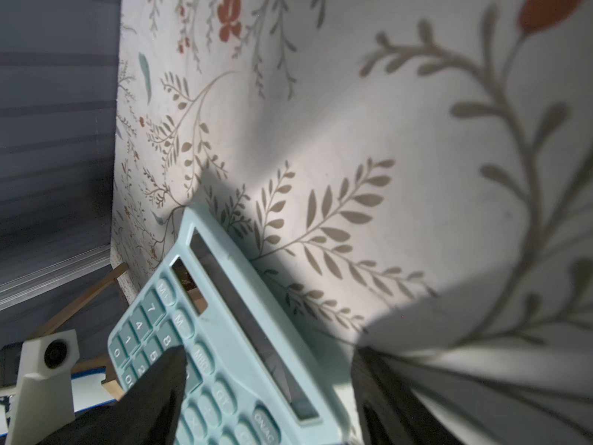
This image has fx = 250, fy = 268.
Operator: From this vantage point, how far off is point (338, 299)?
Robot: 0.099 meters
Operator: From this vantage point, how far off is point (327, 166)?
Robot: 0.082 meters
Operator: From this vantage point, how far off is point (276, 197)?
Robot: 0.103 meters
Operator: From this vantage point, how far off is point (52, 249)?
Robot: 0.494 meters
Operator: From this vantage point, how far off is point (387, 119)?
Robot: 0.066 meters
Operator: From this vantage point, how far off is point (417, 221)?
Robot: 0.069 meters
